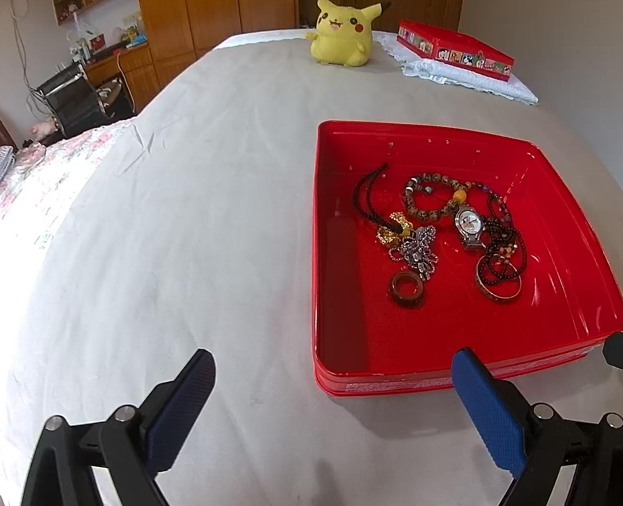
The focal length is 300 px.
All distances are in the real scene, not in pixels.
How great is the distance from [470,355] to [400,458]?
114 millimetres

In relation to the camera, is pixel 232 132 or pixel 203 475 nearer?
pixel 203 475

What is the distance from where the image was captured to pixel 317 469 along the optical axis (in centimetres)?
15.3

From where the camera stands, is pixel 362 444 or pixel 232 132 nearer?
pixel 362 444

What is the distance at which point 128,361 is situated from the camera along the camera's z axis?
0.199 m

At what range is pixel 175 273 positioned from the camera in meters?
0.247

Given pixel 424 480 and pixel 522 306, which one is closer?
pixel 424 480

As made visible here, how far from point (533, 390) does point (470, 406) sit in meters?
0.155

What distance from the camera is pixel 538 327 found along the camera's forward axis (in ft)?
0.645

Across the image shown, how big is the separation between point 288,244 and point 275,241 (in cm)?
1.3

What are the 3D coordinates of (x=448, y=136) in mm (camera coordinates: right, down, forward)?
(139, -122, 264)

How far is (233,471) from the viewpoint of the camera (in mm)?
152

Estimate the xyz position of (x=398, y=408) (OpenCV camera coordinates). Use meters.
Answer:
(0.058, 0.106, 0.174)

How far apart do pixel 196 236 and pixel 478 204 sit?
296 millimetres

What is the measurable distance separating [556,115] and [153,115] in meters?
0.892

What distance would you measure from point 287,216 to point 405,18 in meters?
2.627

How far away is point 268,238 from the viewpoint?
10.39 inches

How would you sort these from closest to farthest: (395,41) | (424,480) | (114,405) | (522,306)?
1. (424,480)
2. (114,405)
3. (522,306)
4. (395,41)

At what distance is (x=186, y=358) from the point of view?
7.92 inches

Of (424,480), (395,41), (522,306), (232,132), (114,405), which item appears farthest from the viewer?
(395,41)

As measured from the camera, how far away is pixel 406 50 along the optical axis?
0.577 metres

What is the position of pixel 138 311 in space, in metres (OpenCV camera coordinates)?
(-0.155, 0.050, 0.226)

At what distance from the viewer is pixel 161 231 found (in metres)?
0.278
